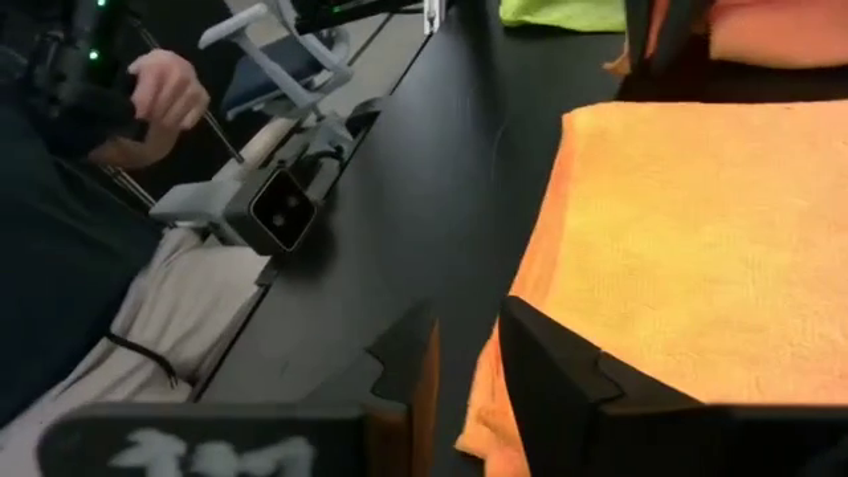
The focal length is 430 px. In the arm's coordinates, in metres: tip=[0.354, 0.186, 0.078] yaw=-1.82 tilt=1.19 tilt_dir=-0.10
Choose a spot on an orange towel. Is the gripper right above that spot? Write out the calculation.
Orange towel: at (684, 264)
Going straight down, the gripper lands at: (532, 435)
Gap right in the image ≈ 0.079 m
Gap up in the image ≈ 0.060 m
Image right, in the arm's axes = (cos(yaw), sin(yaw)) = (cos(-1.82), sin(-1.82)) = (-0.247, -0.969)
Image up, in the arm's axes = (-sin(yaw), cos(yaw)) = (0.969, -0.247)
Move = gap right · image right + gap up · image up = 0.079 · (-0.247, -0.969) + 0.060 · (0.969, -0.247) = (0.039, -0.091) m
Target = tip + move = (0.354, 0.186) + (0.039, -0.091) = (0.393, 0.095) m
Distance to move = √(0.039² + (-0.091)²) = 0.099 m
Lined up (within 0.02 m)? 0.099 ≥ 0.02, so no
